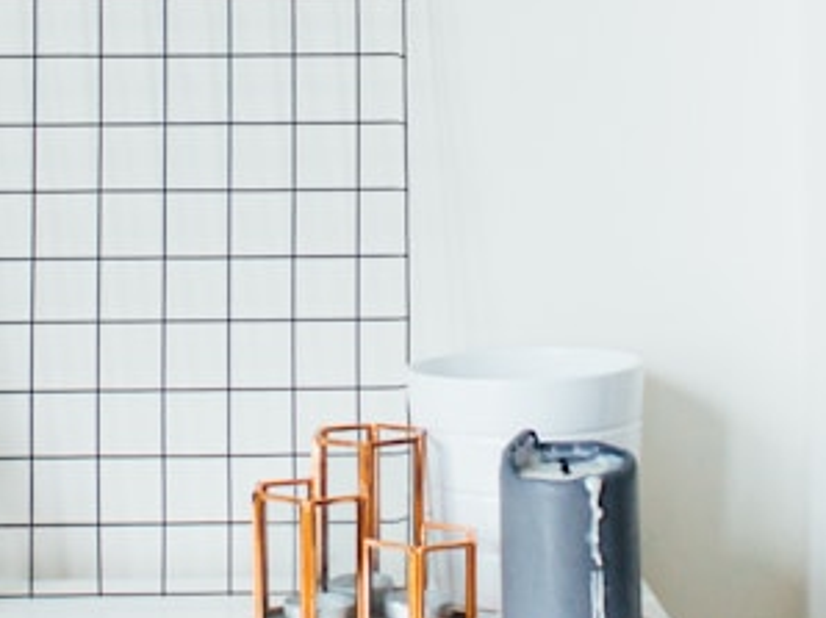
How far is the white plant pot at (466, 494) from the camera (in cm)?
155.0
